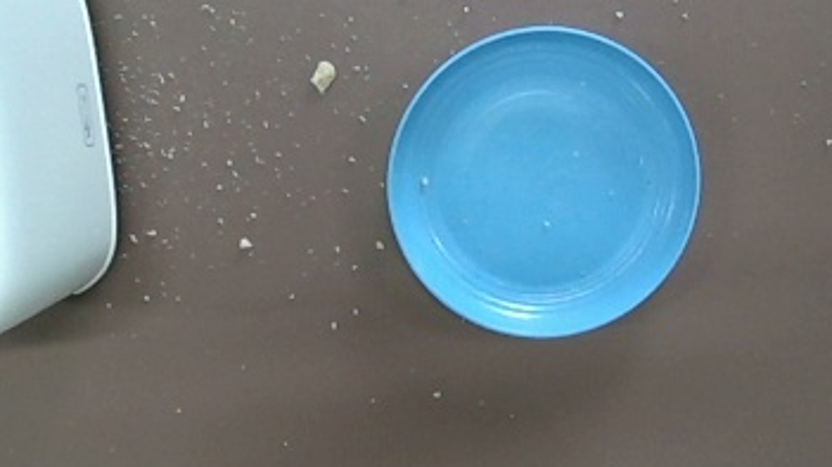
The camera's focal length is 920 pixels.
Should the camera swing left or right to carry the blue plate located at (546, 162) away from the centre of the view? left
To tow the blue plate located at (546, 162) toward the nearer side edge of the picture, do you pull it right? yes
